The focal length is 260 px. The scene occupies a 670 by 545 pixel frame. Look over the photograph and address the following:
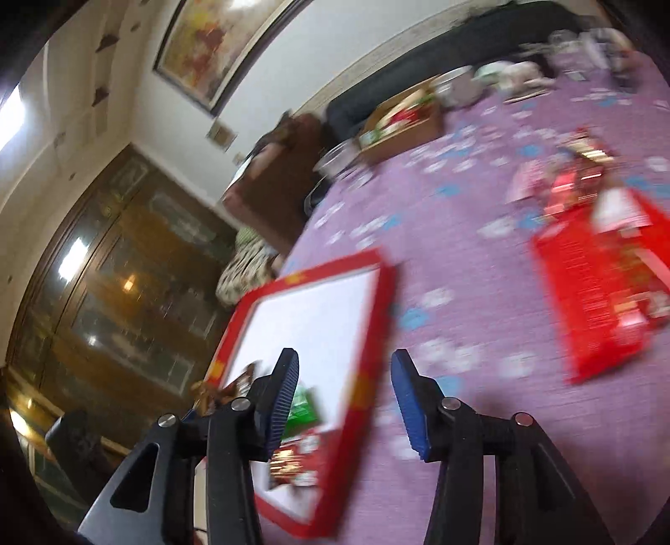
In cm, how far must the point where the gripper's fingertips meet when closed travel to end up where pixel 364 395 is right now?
7.1

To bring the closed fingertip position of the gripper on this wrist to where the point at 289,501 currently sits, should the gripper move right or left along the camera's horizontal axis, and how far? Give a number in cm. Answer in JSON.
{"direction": "left", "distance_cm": 4.7}

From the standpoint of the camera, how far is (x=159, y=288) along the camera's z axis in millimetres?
2466

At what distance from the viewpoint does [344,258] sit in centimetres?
28.1

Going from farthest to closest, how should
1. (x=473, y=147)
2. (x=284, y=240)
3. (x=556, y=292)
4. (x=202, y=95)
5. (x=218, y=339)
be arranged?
(x=218, y=339)
(x=202, y=95)
(x=284, y=240)
(x=473, y=147)
(x=556, y=292)

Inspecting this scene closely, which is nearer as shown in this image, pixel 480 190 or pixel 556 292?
pixel 556 292

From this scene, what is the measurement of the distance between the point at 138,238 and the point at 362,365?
10.778 feet

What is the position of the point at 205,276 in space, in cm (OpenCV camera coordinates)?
(-169.9, -15.9, 290.5)

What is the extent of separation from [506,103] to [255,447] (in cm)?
49.2

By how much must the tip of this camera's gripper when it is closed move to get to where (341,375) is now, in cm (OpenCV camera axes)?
(-0.1, 4.1, 9.2)

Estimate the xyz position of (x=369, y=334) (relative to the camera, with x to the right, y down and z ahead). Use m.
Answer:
(0.022, 0.036, 0.202)

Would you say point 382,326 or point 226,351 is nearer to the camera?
point 382,326

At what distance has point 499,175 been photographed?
0.708ft

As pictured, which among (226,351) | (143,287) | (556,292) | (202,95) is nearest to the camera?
(556,292)

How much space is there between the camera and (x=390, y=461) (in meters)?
0.144

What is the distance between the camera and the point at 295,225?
4.727ft

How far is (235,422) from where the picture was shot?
6.6 centimetres

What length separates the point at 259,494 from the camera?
184 millimetres

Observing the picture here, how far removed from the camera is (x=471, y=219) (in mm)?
219

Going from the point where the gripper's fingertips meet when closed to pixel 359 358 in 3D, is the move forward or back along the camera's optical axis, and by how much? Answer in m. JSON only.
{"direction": "forward", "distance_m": 0.059}

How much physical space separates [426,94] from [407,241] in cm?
46.7

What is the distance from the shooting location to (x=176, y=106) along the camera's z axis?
5.627 ft

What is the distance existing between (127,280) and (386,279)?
3.160 m

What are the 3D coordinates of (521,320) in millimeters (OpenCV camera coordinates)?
(120, 21, 142)

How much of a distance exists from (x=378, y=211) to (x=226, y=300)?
8.706 ft

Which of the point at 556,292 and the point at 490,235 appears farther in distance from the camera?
the point at 490,235

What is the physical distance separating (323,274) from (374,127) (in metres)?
0.465
